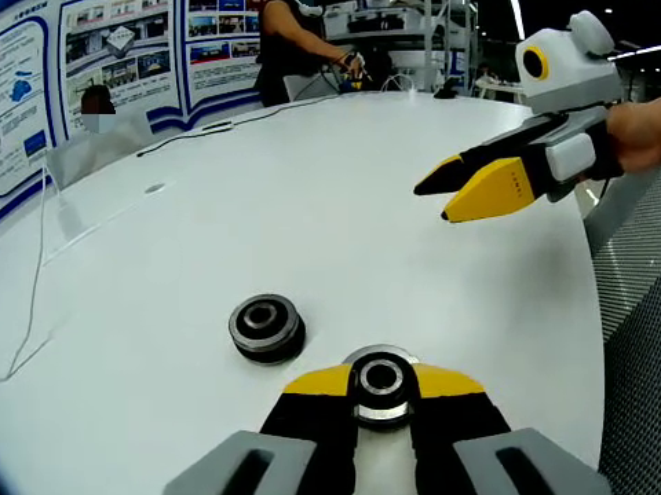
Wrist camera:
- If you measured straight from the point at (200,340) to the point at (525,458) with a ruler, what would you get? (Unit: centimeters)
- 18.3 centimetres
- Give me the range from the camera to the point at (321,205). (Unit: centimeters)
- 31.0 centimetres
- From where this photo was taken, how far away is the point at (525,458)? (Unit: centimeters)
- 4.2 centimetres
